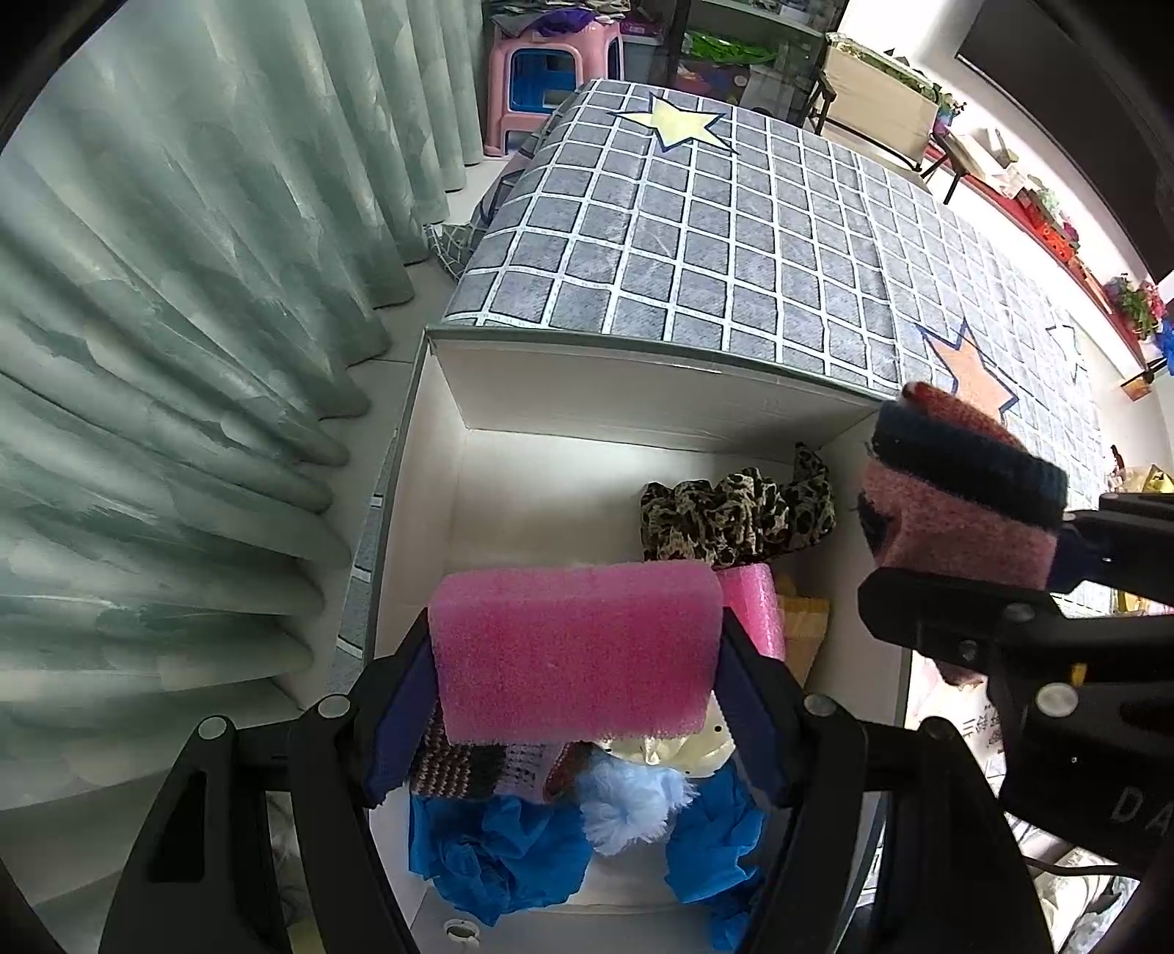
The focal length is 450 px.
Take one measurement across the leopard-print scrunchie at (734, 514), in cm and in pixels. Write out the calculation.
Real span ~ 3.9 cm
Edges: (725, 475), (749, 565)
Span in the image = sqrt((749 - 725)**2 + (565 - 475)**2) = 93 px
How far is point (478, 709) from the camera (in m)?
0.097
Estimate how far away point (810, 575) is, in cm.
21.7
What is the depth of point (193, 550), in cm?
40.5
